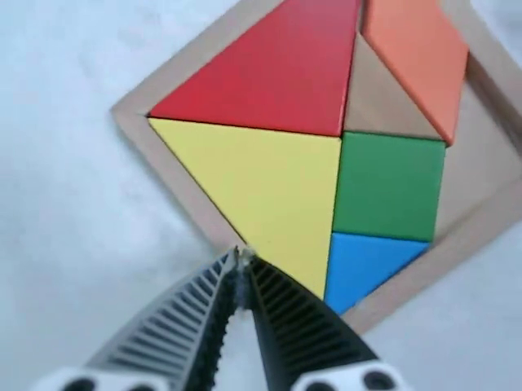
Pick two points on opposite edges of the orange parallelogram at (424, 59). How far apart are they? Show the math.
True span ≈ 2.4 cm
Edges: (397, 80), (459, 34)
Apparent span = √((459 − 397)² + (80 − 34)²) = 77 px
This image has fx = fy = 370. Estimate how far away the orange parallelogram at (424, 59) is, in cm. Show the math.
Depth = focal length × true span / apparent span = 370 × 2.4 / 77 = 11.5 cm
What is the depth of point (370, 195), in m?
0.12
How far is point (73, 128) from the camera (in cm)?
13.2
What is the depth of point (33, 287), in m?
0.14
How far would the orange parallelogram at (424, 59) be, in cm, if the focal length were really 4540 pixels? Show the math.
Depth = focal length × true span / apparent span = 4540 × 2.4 / 77 = 141.5 cm
